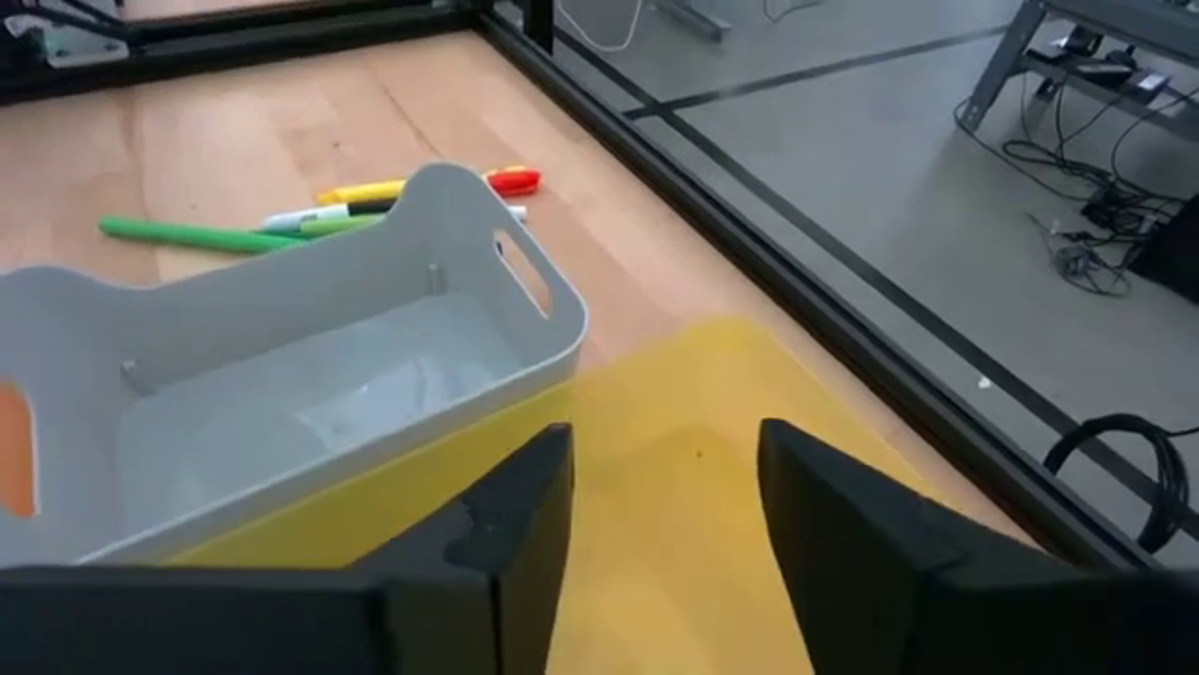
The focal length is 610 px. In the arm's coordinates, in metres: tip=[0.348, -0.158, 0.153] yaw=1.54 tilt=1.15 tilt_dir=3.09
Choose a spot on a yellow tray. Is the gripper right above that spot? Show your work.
Yellow tray: at (677, 608)
Where the gripper would land: below the picture
Error right in the picture ≈ 0.025 m
Error up in the picture ≈ 0.031 m
Picture right, in the arm's axes = (cos(yaw), sin(yaw)) = (cos(1.54), sin(1.54)) = (0.031, 1.000)
Picture up, in the arm's axes = (-sin(yaw), cos(yaw)) = (-1.000, 0.031)
Move = error right * picture right + error up * picture up = 0.025 * (0.031, 1.000) + 0.031 * (-1.000, 0.031) = (-0.030, 0.026) m
New position = tip + move = (0.348, -0.158) + (-0.030, 0.026) = (0.318, -0.132) m
Length of the move = sqrt((-0.030)^2 + 0.026^2) = 0.040 m
Lined up (within 0.02 m)? 0.040 >= 0.02, so no
